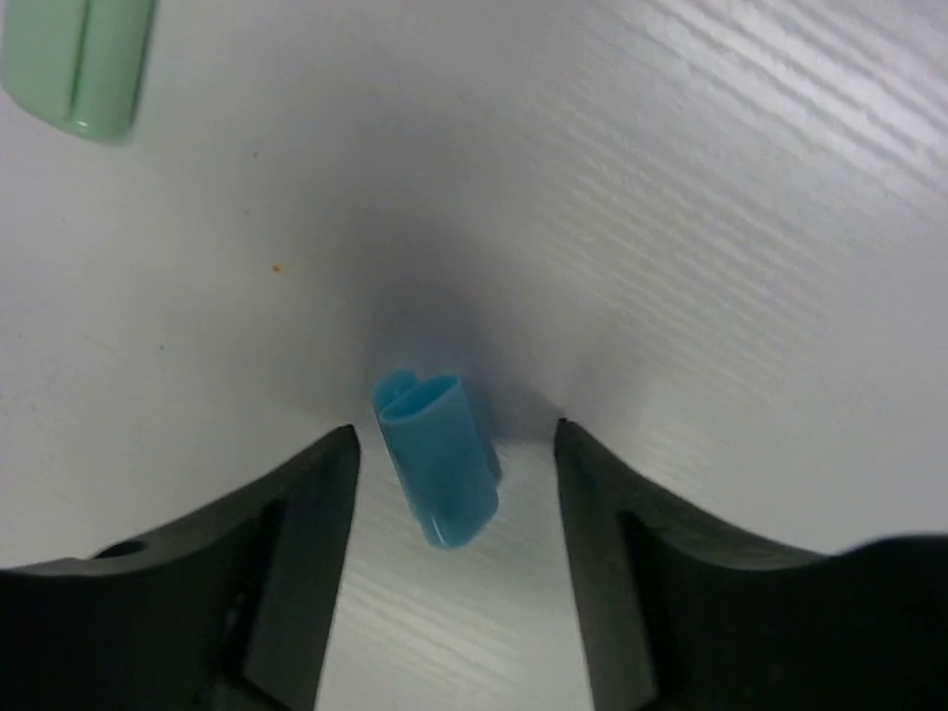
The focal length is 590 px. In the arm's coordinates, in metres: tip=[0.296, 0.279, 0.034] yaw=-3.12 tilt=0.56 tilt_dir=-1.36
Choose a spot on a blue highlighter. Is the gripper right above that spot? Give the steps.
Blue highlighter: at (446, 462)
Spot straight below the gripper: (456, 435)
Error right in the picture ≈ 0.000 m
Error up in the picture ≈ -0.001 m
Picture right, in the arm's axes = (cos(yaw), sin(yaw)) = (cos(-3.12), sin(-3.12)) = (-1.000, -0.022)
Picture up, in the arm's axes = (-sin(yaw), cos(yaw)) = (0.022, -1.000)
Move = error right * picture right + error up * picture up = 0.000 * (-1.000, -0.022) + (-0.001) * (0.022, -1.000) = (0.000, 0.001) m
New position = tip + move = (0.296, 0.279) + (0.000, 0.001) = (0.296, 0.280) m
Length of the move = sqrt(0.000^2 + 0.001^2) = 0.001 m
Lined up (within 0.02 m)? 0.001 < 0.02, so yes
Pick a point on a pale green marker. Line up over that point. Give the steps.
Pale green marker: at (70, 52)
Spot straight below the gripper: (456, 435)
Error right in the picture ≈ -0.071 m
Error up in the picture ≈ 0.088 m
Picture right, in the arm's axes = (cos(yaw), sin(yaw)) = (cos(-3.12), sin(-3.12)) = (-1.000, -0.022)
Picture up, in the arm's axes = (-sin(yaw), cos(yaw)) = (0.022, -1.000)
Move = error right * picture right + error up * picture up = -0.071 * (-1.000, -0.022) + 0.088 * (0.022, -1.000) = (0.073, -0.086) m
New position = tip + move = (0.296, 0.279) + (0.073, -0.086) = (0.369, 0.193) m
Length of the move = sqrt(0.073^2 + (-0.086)^2) = 0.113 m
Already lined up (within 0.02 m)? 0.113 >= 0.02, so no
